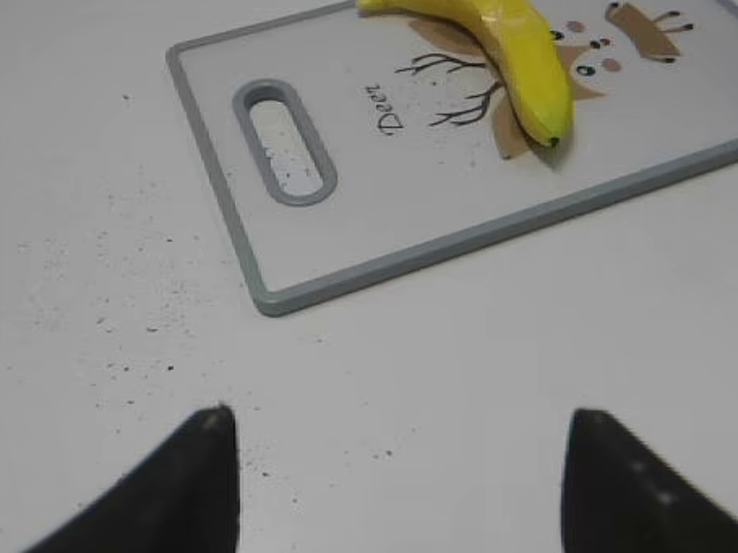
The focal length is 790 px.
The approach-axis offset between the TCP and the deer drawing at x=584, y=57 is 17 in.
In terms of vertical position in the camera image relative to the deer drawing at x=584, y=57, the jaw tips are further down.
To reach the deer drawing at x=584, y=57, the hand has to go right.
